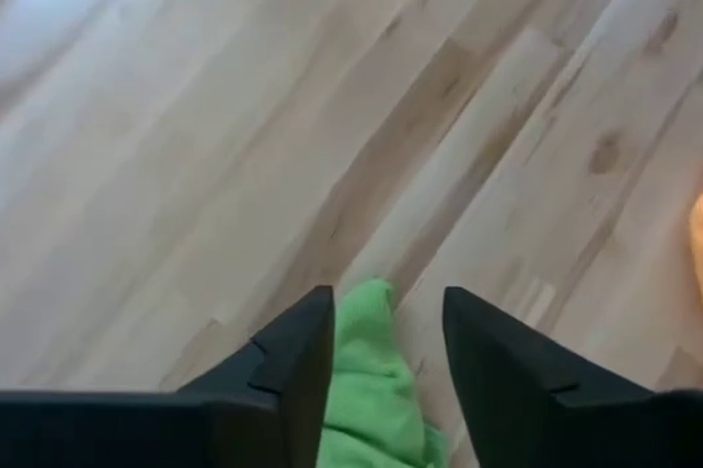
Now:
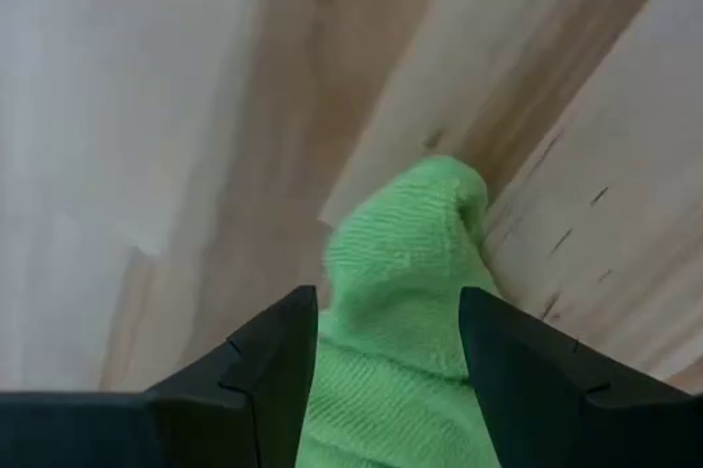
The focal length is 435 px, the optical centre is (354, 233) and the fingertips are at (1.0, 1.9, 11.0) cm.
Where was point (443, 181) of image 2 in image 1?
[379, 290]
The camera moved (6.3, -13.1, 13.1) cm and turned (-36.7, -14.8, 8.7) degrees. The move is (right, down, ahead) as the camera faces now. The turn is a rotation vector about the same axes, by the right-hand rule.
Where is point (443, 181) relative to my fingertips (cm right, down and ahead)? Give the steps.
Match in image 1: (379, 290)
Lens distortion: small
Corrected for the turn = (379, 290) rotated by (36.7, 14.8, -8.7) degrees = (498, -33)
Shift in y = -33 - 181 = -214 px
Pixels from centre = -33 - 233 = -266 px
Depth = (focal length * move down - pixels from centre * move ahead) / shift = (435 * (-13.1) - (-266) * 13.1) / (-214) = (-5698.5 - (-3484.6)) / (-214) = -2213.9 / (-214) = 10.3 cm
Right of the camera = (x - centre x) * depth / focal length = (443 - 354) * 10.3 / 435 = 2.1 cm
Down from the camera = (y - centre y) * depth / focal length = (181 - 233) * 10.3 / 435 = -1.2 cm
From the fingertips = (right, down, depth) - fingertips = (2.1, -1.2, 10.3) - (1.0, 1.9, 11.0) = (1.1, -3.1, -0.7) cm
Would closing now pinch that exact spot? no
